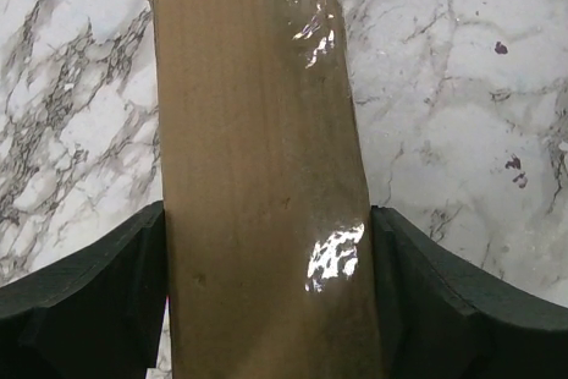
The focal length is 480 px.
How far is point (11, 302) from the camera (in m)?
0.07
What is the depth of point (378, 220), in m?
0.13
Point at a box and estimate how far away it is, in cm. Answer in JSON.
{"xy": [275, 342], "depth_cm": 13.1}
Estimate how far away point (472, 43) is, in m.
0.33
